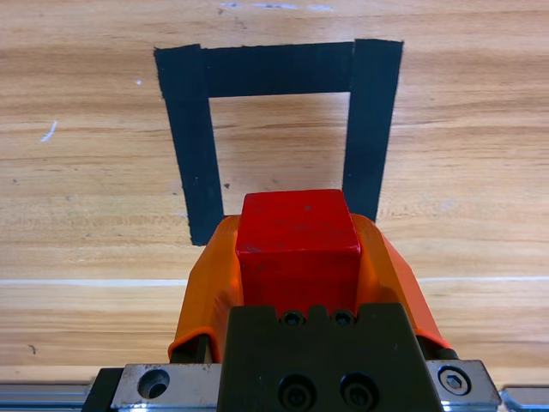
the spot at pixel (x=520, y=77)/the red cube at (x=297, y=236) farther from lens:
the spot at pixel (x=520, y=77)
the spot at pixel (x=298, y=321) z distance from camera:
7.5 centimetres
depth to the spot at pixel (x=220, y=234):
12.1 centimetres
camera-to-spot at pixel (x=509, y=254) distance:
19.2 centimetres
the spot at pixel (x=535, y=261) depth value:
19.4 centimetres
the spot at pixel (x=451, y=151) depth (from camera):
16.0 centimetres
camera range to the spot at pixel (x=485, y=55):
13.7 centimetres
